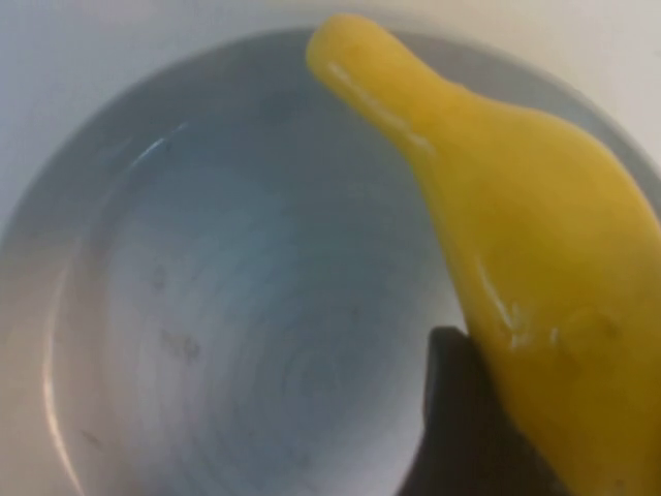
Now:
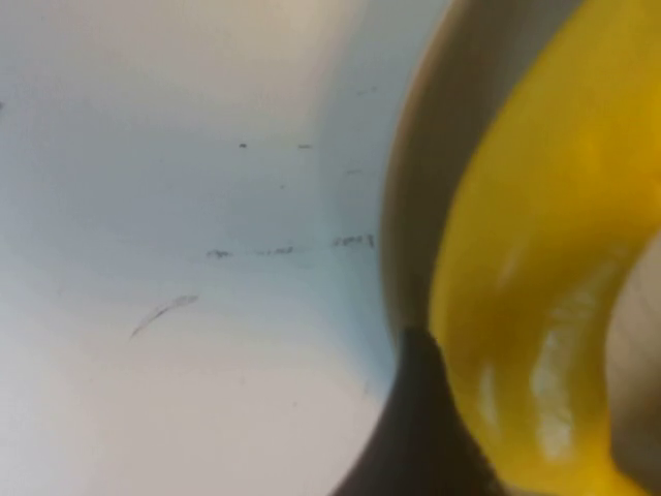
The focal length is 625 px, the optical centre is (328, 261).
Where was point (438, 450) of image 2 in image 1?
on the gripper
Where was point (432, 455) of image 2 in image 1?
on the gripper
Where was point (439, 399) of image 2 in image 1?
on the gripper
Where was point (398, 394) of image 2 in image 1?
on the gripper
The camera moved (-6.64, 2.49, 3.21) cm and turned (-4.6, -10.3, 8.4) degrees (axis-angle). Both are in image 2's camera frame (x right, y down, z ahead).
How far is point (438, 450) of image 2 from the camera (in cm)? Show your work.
In image 1: it moves with the camera, so can't triangulate
Depth ≈ 7.5 cm
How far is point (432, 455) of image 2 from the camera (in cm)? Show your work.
In image 1: it moves with the camera, so can't triangulate
Depth ≈ 7.3 cm
